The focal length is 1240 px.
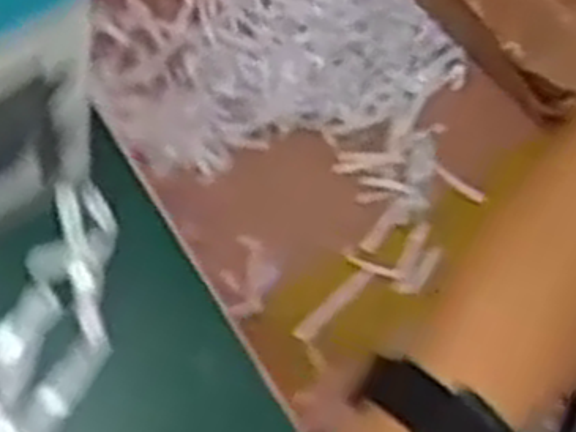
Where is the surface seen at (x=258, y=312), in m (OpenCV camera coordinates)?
(-0.036, 0.115, 1.493)

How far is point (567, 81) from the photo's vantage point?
1567mm

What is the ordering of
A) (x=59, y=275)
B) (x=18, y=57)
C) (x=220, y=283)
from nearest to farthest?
(x=18, y=57) < (x=59, y=275) < (x=220, y=283)

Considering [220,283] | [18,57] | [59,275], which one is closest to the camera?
[18,57]

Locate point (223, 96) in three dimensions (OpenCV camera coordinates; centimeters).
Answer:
(-8.2, -15.0, 155.5)

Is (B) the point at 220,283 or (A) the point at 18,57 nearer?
(A) the point at 18,57

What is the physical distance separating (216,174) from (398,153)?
0.229 meters

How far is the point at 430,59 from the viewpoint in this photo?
159.7 centimetres

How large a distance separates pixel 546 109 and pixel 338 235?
11.74 inches

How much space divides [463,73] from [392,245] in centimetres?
24.1

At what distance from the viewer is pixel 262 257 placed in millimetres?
1511

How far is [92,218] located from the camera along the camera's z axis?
0.697 m

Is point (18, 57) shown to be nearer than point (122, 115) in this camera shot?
Yes

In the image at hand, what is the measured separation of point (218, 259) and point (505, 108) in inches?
16.62

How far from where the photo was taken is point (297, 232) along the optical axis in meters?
1.529

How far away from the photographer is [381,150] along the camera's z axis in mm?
1555

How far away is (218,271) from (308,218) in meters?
0.129

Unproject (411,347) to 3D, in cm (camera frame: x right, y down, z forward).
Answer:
(15.0, 16.0, 152.4)

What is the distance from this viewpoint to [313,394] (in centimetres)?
141.1

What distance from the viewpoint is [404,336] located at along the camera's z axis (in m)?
1.516

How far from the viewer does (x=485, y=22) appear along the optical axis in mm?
1551

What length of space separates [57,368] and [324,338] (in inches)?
32.27

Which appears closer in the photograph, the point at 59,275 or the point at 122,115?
the point at 59,275
